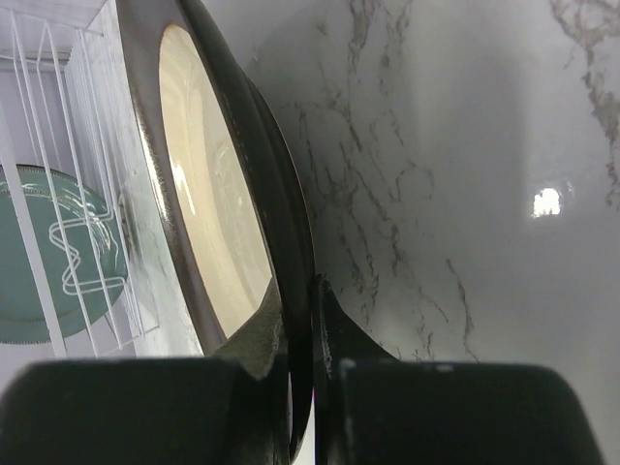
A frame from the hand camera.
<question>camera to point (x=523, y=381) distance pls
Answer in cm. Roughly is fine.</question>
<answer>3</answer>
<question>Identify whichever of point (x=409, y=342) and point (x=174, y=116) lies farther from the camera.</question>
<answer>point (x=174, y=116)</answer>
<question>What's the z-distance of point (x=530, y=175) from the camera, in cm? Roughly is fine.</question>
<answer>9</answer>
